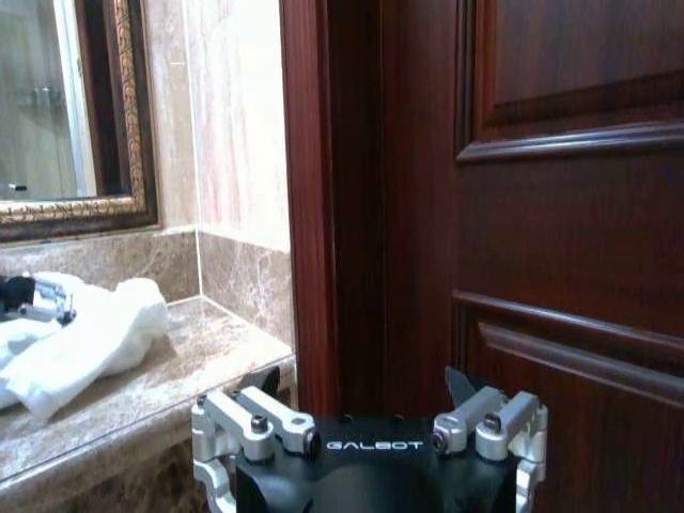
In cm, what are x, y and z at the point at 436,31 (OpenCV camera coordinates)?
(11.4, -21.5, 43.8)

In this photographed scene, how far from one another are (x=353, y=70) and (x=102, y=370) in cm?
44.9

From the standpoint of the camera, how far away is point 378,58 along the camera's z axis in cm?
49.8

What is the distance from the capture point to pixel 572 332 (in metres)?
0.36

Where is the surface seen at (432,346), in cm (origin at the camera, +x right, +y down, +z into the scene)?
(12.1, 9.2, 49.1)

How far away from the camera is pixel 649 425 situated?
32.7cm

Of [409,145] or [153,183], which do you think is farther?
[153,183]

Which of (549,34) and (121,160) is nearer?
(549,34)

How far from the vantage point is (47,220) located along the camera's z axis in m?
0.60

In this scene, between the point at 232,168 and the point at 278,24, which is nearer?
the point at 278,24

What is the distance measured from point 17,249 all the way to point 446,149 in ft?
2.30

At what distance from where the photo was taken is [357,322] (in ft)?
1.69

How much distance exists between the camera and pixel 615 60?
31.9 centimetres

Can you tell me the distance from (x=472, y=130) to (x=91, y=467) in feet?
1.68

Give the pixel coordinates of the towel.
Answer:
[95,331]

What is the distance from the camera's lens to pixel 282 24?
0.47 metres

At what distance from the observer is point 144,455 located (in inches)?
15.78

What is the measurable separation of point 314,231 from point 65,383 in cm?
33.4
